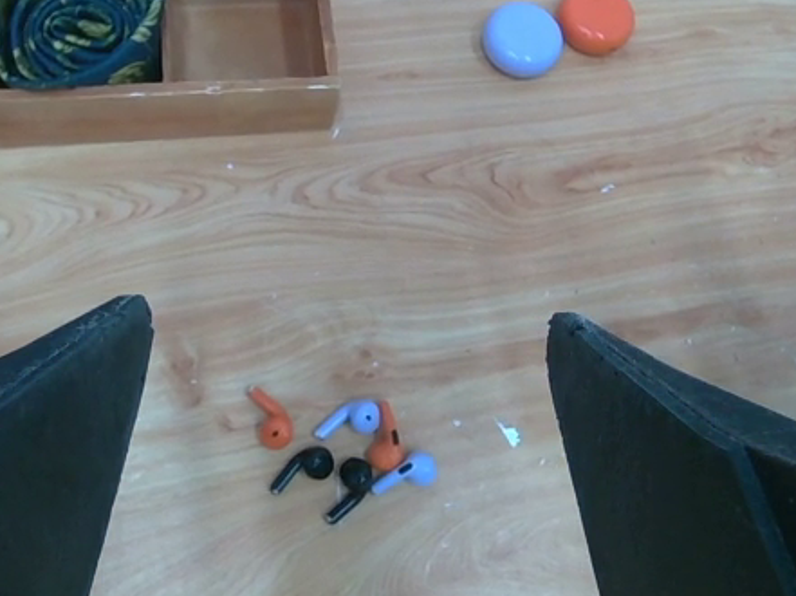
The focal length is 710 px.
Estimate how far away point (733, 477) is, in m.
0.076
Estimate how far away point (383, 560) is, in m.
0.333
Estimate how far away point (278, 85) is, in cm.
36.2
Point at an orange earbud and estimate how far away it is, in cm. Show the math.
Pixel: (277, 428)
Endpoints: (266, 394), (280, 449)
Size in pixels = sqrt((280 - 266)**2 + (449 - 394)**2) = 57 px
Physical size ~ 2.7 cm
Distance from the camera = focal length * physical size / size in pixels = 710 * 2.7 / 57 = 33.6 cm
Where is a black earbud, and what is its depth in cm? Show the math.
Pixel: (318, 465)
Endpoints: (277, 475), (332, 458)
Size in pixels = sqrt((332 - 277)**2 + (475 - 458)**2) = 58 px
Physical size ~ 2.8 cm
Distance from the camera = focal length * physical size / size in pixels = 710 * 2.8 / 58 = 34.3 cm
